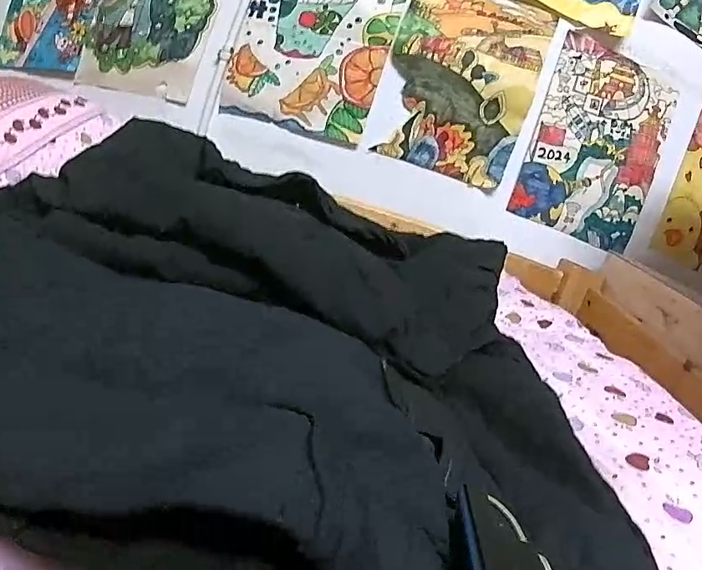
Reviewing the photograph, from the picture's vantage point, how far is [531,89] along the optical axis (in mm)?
828

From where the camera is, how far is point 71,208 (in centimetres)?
39.2

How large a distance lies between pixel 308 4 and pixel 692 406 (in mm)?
844

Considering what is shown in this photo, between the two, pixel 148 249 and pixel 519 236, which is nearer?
pixel 148 249

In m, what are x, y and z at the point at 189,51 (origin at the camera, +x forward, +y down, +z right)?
(0.831, -0.427, -0.294)

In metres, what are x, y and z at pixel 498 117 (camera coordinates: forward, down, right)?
(0.845, -0.300, 0.249)

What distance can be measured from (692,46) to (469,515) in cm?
107.3

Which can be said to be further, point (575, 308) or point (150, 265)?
point (575, 308)

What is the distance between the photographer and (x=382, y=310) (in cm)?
37.8

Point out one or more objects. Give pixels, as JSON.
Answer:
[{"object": "black padded jacket", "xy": [127, 368]}]

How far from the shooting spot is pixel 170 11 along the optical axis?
2.652 ft

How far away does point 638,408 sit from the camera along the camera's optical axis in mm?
338

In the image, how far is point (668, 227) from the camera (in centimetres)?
87.7

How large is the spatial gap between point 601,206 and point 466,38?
39.4cm

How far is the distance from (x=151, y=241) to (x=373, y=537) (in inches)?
13.14

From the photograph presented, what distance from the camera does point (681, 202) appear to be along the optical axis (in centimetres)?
86.2

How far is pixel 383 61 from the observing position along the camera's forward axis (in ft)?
2.72

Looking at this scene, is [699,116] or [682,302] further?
[699,116]
